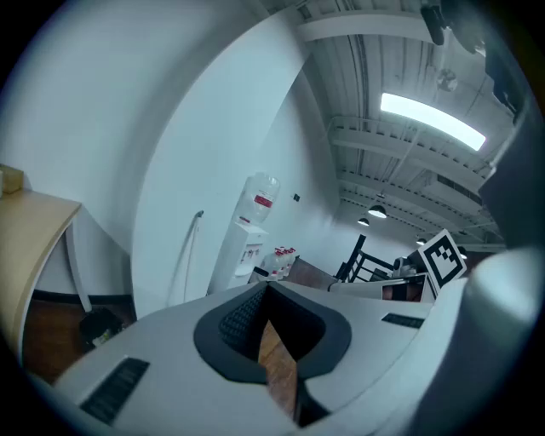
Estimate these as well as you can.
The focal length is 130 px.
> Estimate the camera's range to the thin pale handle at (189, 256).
approximately 65.4cm
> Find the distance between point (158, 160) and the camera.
approximately 39.6cm
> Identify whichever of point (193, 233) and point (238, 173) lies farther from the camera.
point (238, 173)
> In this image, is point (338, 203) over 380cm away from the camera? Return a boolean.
true
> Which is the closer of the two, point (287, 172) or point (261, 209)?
point (261, 209)
